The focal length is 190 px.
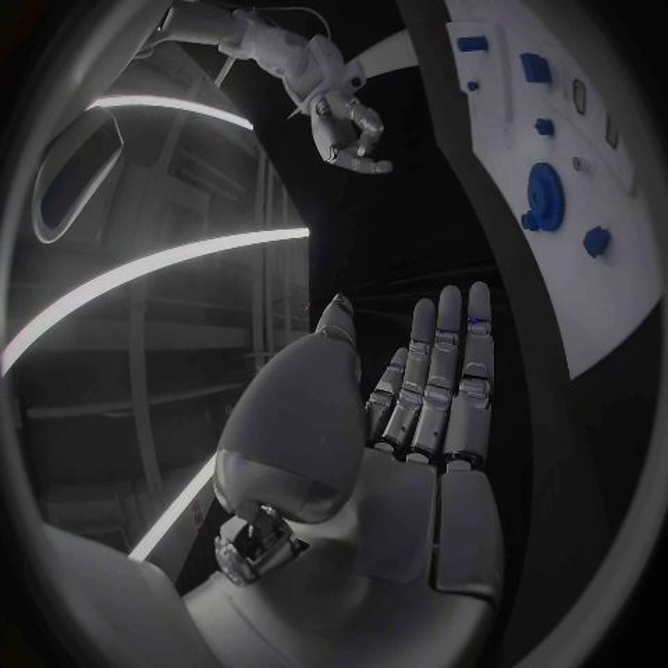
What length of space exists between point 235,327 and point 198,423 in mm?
953

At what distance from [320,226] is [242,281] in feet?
4.092

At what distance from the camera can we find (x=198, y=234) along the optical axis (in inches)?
67.31

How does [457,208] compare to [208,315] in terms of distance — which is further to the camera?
[208,315]

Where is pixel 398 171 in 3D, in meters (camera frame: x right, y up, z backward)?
(0.377, 0.800, -0.976)

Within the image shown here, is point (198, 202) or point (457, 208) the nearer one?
point (457, 208)

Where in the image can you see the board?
[619, 266]

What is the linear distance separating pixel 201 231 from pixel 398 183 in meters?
2.071

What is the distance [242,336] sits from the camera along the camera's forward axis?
6.742 ft

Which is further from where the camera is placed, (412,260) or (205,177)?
(205,177)

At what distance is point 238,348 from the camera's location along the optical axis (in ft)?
6.686

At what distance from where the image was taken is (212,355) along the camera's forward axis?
1795mm

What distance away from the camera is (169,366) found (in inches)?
56.59

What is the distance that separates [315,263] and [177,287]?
149.2 cm

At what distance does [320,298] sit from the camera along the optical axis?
1.372 m

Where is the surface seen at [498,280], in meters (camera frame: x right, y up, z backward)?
(0.797, 0.216, -0.728)

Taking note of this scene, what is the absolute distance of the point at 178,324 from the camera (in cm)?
152.0

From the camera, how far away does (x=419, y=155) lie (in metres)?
0.860
